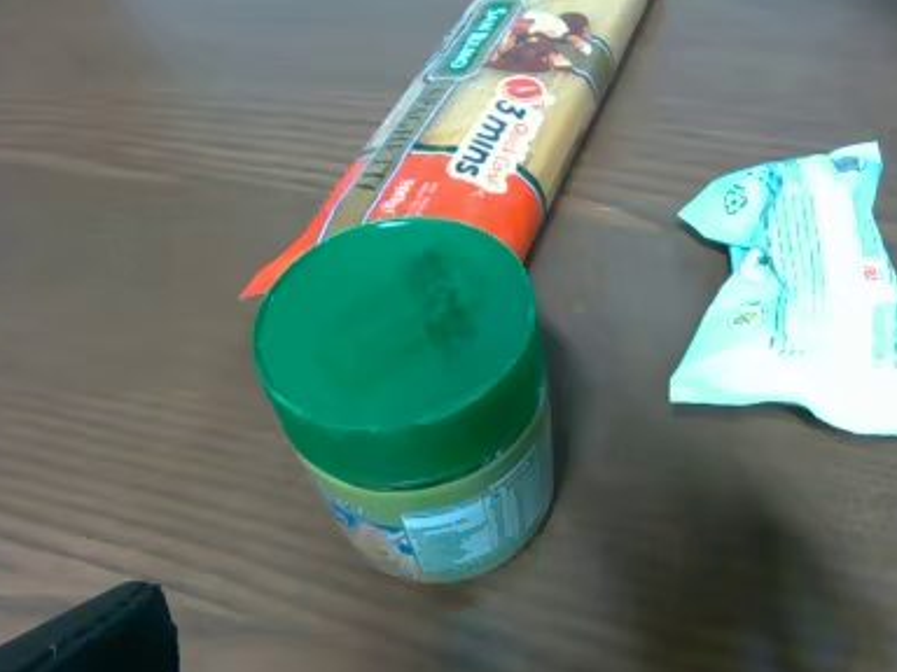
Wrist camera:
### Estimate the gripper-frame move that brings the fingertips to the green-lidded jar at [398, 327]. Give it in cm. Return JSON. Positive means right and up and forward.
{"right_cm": -3.1, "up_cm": 0.3, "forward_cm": 8.6}

